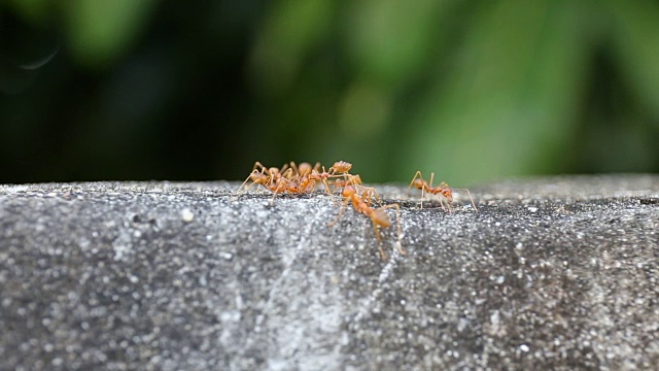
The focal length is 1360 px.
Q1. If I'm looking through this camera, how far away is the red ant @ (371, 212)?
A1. The red ant @ (371, 212) sits about 17.7 cm away.

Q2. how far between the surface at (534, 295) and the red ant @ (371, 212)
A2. It's about 2.4 cm.

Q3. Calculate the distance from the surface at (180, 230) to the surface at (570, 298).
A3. About 5.1 cm.

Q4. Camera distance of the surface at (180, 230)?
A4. It's 17.0 cm away.

